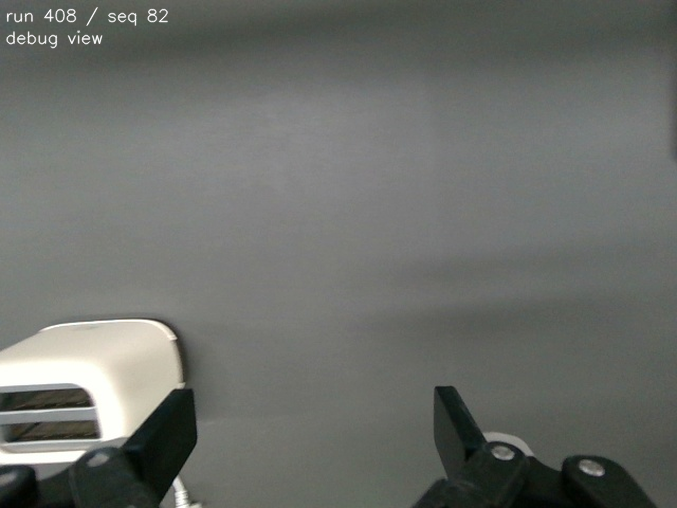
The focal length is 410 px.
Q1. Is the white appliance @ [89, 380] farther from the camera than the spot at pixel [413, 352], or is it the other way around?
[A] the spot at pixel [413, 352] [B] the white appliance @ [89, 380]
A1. A

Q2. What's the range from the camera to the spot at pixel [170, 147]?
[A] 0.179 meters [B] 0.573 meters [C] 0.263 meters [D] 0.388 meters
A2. B

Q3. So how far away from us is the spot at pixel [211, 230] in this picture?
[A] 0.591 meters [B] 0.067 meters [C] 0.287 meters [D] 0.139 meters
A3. A

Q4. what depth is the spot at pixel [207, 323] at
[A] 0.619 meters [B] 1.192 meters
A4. A

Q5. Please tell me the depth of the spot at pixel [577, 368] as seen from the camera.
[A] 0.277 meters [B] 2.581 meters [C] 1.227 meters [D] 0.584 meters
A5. D

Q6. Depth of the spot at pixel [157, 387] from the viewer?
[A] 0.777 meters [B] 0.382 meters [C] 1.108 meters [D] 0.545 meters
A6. D

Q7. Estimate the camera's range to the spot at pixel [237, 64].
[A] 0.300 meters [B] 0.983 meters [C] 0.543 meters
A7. C

